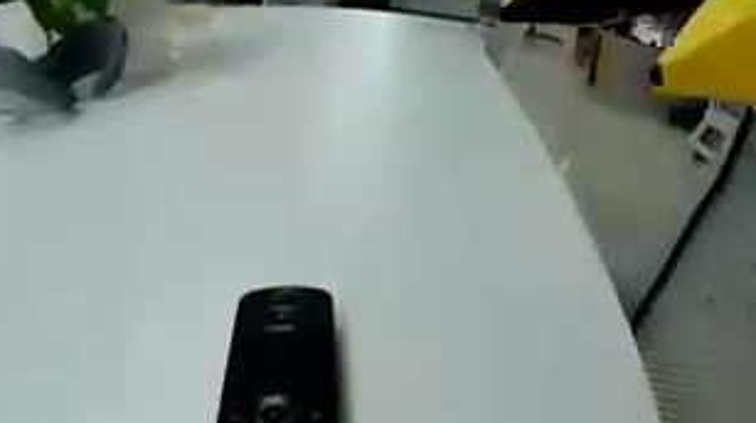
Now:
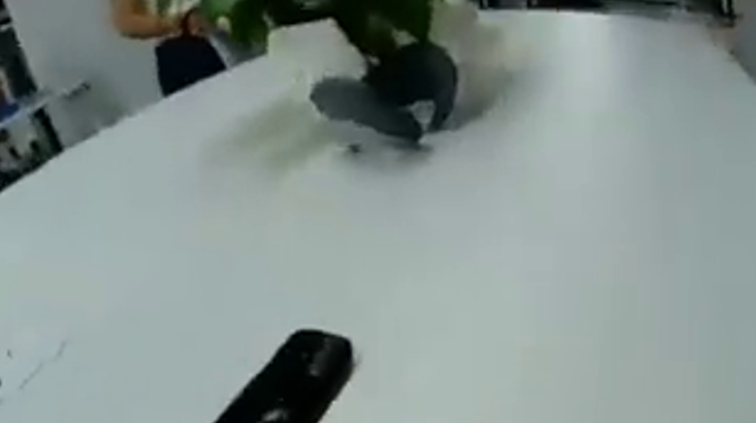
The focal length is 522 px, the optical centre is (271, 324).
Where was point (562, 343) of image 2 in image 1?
[89, 261]
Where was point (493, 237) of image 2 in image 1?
[83, 180]
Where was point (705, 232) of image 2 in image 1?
[323, 165]
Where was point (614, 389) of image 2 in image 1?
[119, 298]
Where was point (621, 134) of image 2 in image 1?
[286, 94]
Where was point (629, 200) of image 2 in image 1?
[248, 143]
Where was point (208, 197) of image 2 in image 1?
out of view
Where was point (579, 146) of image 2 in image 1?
[230, 105]
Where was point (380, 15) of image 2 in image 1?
out of view
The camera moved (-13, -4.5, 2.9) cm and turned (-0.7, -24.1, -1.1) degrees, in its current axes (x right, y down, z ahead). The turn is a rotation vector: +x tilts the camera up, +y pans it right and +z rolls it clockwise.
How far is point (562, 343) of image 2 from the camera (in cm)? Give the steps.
Same point in image 1: (89, 261)
Lens distortion: too large to triangulate
Depth ≈ 23.7 cm
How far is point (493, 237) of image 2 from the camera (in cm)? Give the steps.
Same point in image 1: (83, 180)
Lens distortion: too large to triangulate
Depth ≈ 32.4 cm
